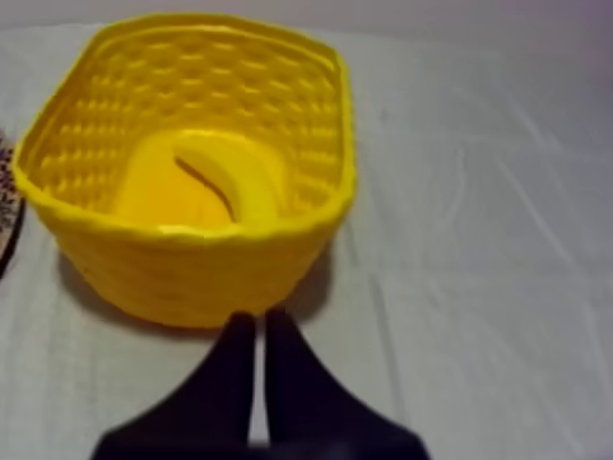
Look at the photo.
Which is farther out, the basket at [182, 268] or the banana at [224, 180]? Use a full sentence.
When the basket at [182, 268] and the banana at [224, 180] are compared by camera distance, the farther is the banana.
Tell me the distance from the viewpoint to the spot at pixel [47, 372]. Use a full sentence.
The spot at pixel [47, 372] has a depth from the camera of 0.257 m.
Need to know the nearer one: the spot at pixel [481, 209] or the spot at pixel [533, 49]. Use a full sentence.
Measured from the camera, the closer of the spot at pixel [481, 209] and the spot at pixel [533, 49] is the spot at pixel [481, 209].
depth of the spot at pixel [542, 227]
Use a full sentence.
The camera sees the spot at pixel [542, 227] at a depth of 0.415 m.
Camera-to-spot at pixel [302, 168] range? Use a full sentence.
The distance between the lens and the spot at pixel [302, 168] is 0.368 m.
